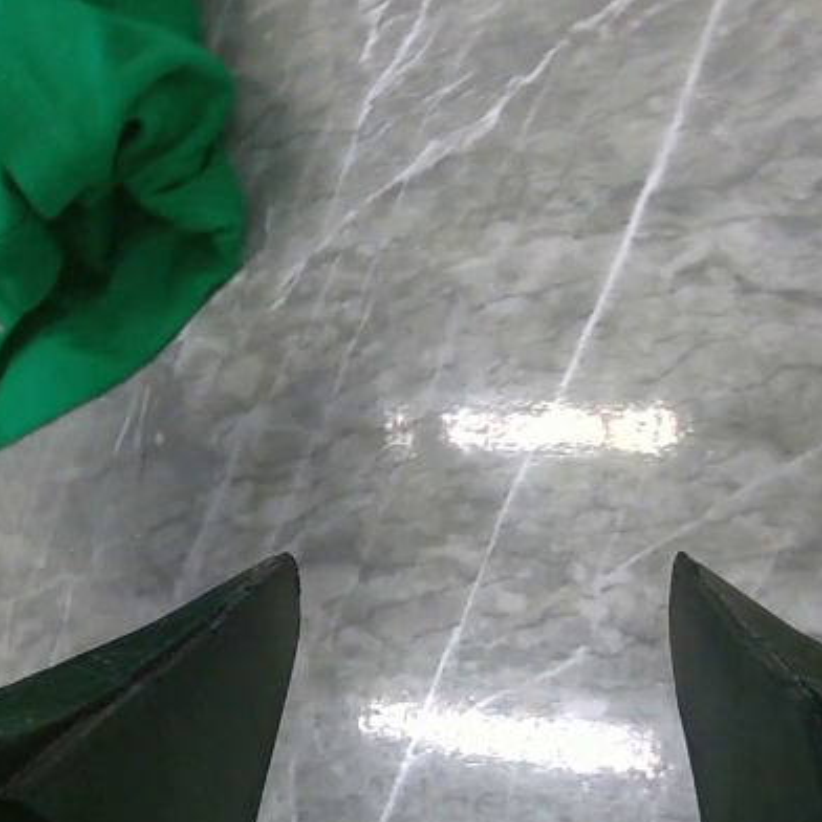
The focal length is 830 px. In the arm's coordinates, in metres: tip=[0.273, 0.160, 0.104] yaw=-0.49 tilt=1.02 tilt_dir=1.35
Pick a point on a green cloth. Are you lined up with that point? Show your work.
Green cloth: pixel (38, 118)
Going straight down, the gripper lands at: (629, 573)
Gap right in the picture ~ -0.159 m
Gap up in the picture ~ 0.135 m
Picture right, in the arm's axes = (cos(yaw), sin(yaw)) = (cos(-0.49), sin(-0.49)) = (0.882, -0.471)
Picture up, in the arm's axes = (-sin(yaw), cos(yaw)) = (0.471, 0.882)
Move = gap right * picture right + gap up * picture up = -0.159 * (0.882, -0.471) + 0.135 * (0.471, 0.882) = (-0.077, 0.194) m
Target = tip + move = (0.273, 0.160) + (-0.077, 0.194) = (0.196, 0.354) m
Distance to move = sqrt((-0.077)**2 + 0.194**2) = 0.209 m
Lined up (within 0.02 m)? 0.209 >= 0.02, so no
